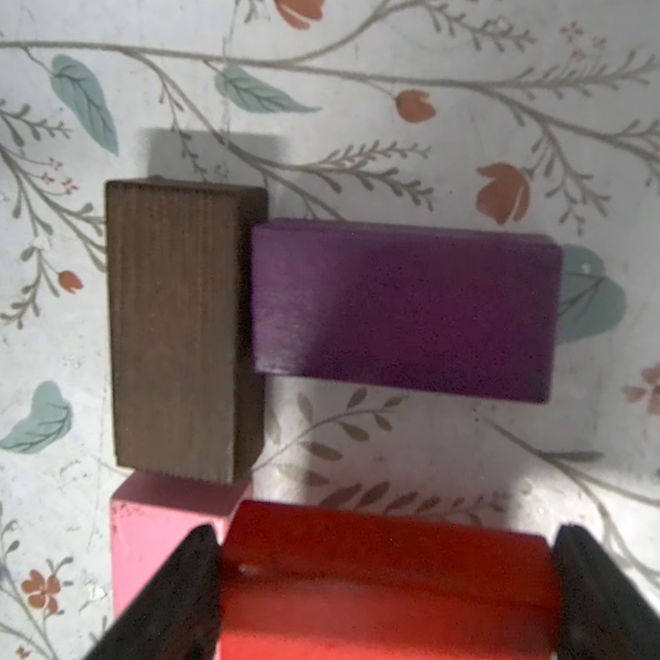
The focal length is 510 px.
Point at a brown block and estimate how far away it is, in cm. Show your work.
Location: (185, 380)
Edge pixels: (110, 329), (250, 331)
Span in pixels = √((250 − 110)² + (331 − 329)²) = 140 px
Physical span ≈ 3.0 cm
Depth = focal length × physical span ÷ span in pixels = 510 × 3.0 ÷ 140 = 10.9 cm
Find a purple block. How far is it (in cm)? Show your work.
Location: (399, 306)
Edge pixels: (252, 298), (556, 321)
Span in pixels = √((556 − 252)² + (321 − 298)²) = 305 px
Physical span ≈ 5.8 cm
Depth = focal length × physical span ÷ span in pixels = 510 × 5.8 ÷ 305 = 9.7 cm
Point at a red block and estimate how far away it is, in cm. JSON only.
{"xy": [409, 612], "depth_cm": 8.8}
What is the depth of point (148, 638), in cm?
6.8
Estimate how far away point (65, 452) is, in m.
0.134
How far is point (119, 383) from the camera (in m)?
0.111
